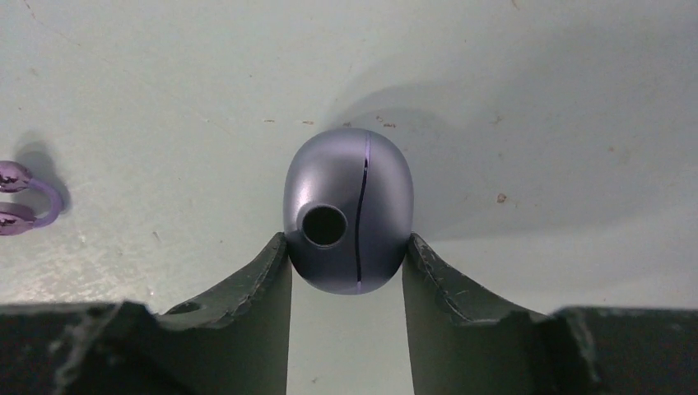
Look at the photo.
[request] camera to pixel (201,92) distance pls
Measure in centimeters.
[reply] 13.4 cm
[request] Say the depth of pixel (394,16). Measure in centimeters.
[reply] 12.6 cm
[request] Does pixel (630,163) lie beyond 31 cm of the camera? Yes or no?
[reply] no
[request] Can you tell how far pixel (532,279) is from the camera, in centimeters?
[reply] 16.1 cm
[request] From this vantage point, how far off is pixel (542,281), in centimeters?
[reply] 16.1 cm
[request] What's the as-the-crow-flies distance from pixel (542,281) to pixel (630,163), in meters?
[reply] 0.062 m
